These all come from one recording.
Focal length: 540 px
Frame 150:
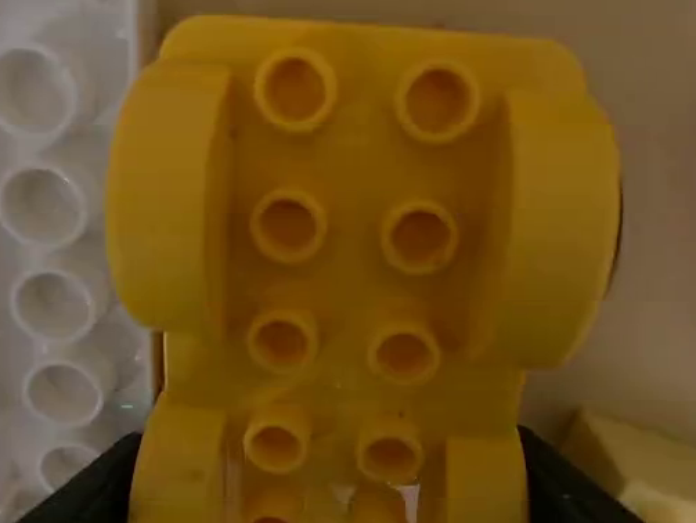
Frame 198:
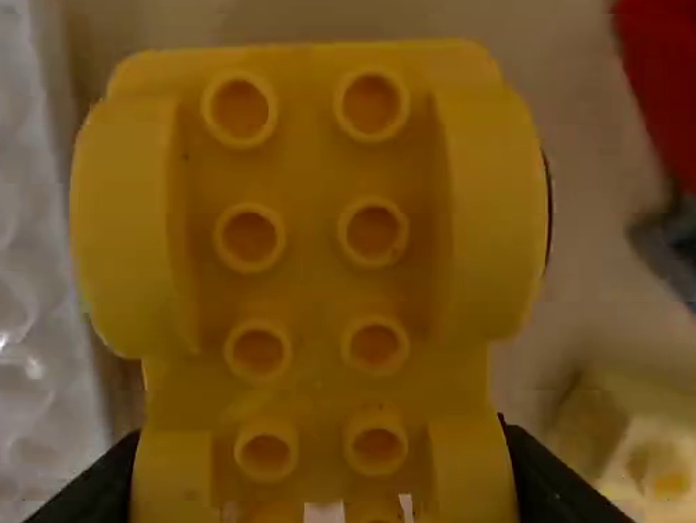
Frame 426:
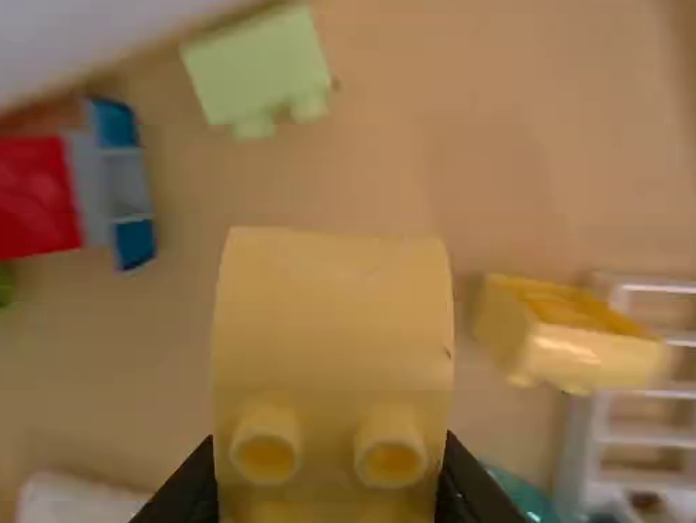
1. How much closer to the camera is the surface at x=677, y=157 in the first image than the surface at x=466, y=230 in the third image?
0.09 m.
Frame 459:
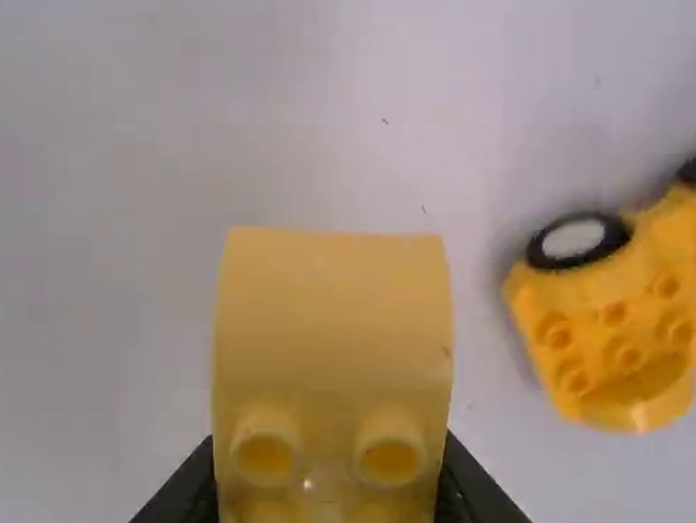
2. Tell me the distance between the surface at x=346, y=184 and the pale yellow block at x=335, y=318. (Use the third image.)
About 0.10 m.
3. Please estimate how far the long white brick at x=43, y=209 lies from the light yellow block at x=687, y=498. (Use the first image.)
About 0.11 m.
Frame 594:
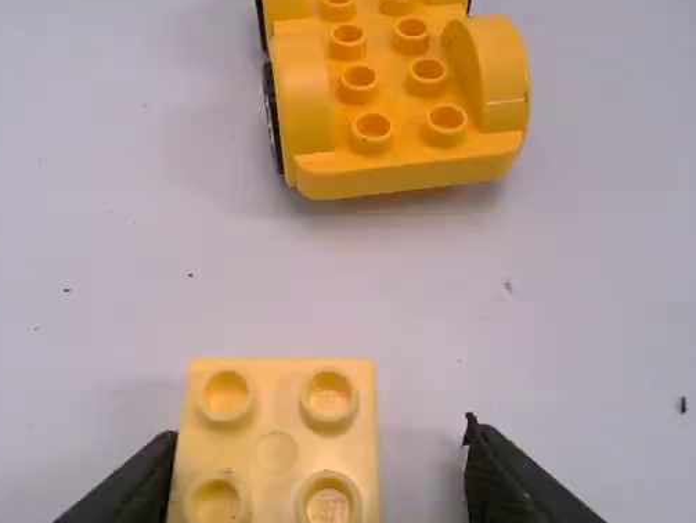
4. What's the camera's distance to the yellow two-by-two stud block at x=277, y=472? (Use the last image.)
About 0.08 m.
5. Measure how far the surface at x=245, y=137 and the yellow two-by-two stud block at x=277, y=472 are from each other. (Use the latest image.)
About 0.09 m.
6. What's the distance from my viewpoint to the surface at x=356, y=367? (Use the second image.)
About 0.07 m.
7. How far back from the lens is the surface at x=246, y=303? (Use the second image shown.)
About 0.07 m.
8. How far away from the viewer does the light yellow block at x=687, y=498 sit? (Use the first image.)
About 0.09 m.
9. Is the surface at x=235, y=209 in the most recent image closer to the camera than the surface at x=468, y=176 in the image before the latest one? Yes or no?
Yes.
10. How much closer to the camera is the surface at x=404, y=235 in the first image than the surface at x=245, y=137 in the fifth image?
0.08 m.
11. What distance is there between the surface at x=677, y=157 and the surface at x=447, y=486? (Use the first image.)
About 0.06 m.
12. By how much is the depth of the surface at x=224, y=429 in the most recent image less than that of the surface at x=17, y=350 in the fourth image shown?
0.07 m.
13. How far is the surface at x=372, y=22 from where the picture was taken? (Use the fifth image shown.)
About 0.14 m.
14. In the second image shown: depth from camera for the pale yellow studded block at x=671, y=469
About 0.10 m.
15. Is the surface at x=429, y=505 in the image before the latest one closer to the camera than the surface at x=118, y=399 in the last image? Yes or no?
Yes.
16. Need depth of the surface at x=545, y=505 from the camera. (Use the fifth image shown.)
About 0.07 m.
